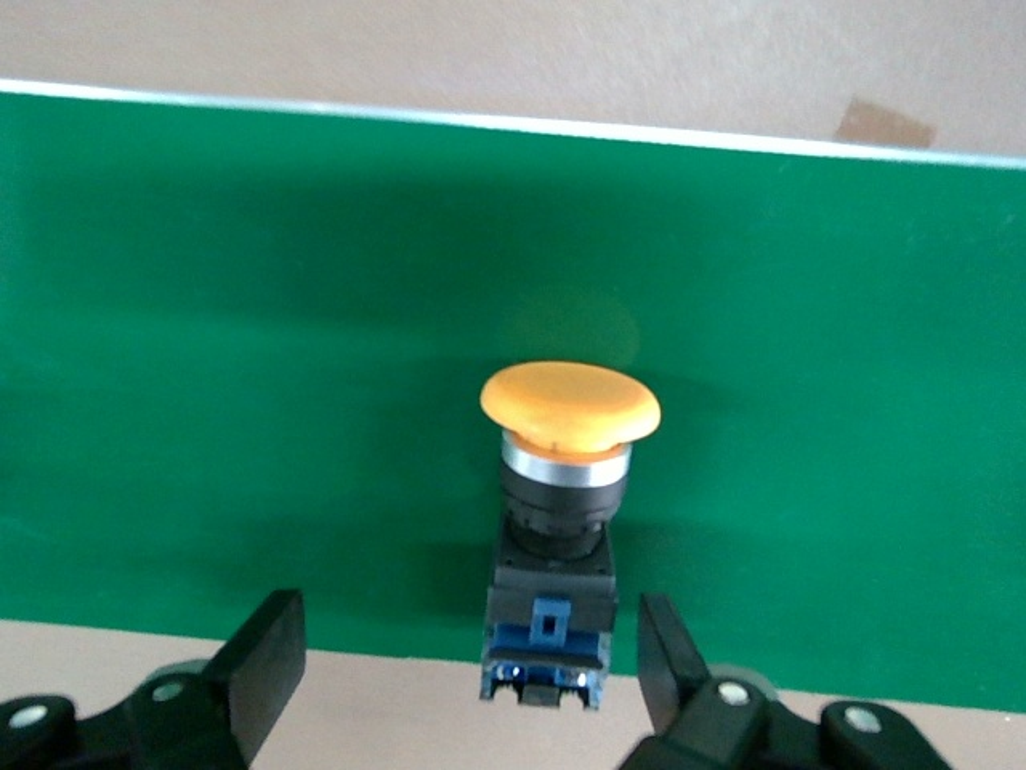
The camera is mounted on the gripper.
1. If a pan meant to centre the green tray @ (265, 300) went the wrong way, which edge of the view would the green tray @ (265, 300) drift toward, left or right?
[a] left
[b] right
a
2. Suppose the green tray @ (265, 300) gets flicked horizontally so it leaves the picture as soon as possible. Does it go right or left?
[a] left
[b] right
a
